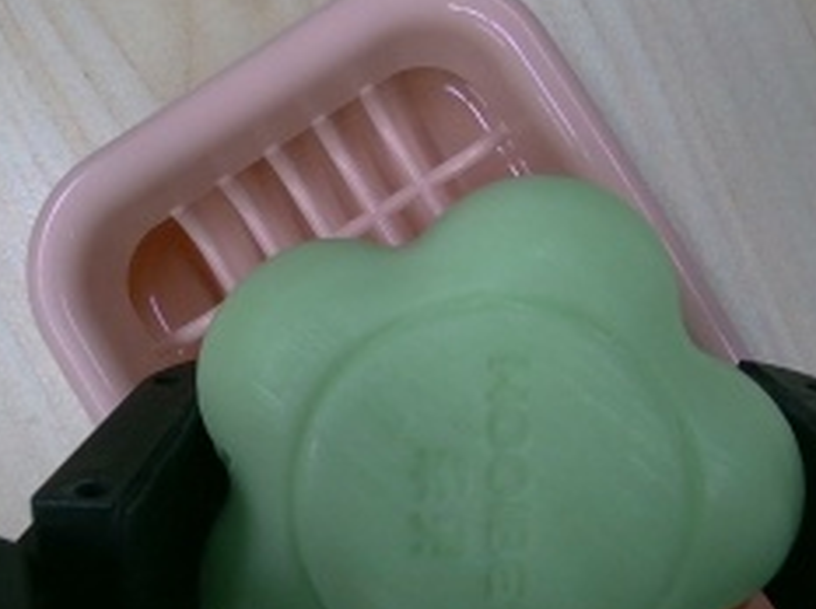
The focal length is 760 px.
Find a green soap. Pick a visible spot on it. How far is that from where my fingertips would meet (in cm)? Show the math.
Where the fingertips would meet: at (465, 393), depth ≈ 11.2 cm
Green soap: at (516, 477), depth ≈ 6.9 cm
Ahead = object depth − fingertip depth = 6.9 − 11.2 = -4.3 cm
Right of the fingertips ≈ 0.1 cm
Down from the fingertips ≈ 0.5 cm
Total distance = √(ahead² + right² + down²) = √((-4.3)² + 0.1² + 0.5²) = 4.3 cm
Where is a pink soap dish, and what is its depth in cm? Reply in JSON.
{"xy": [408, 99], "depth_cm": 12.3}
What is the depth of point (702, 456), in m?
0.071
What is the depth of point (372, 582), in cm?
7.0
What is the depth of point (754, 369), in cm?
9.2
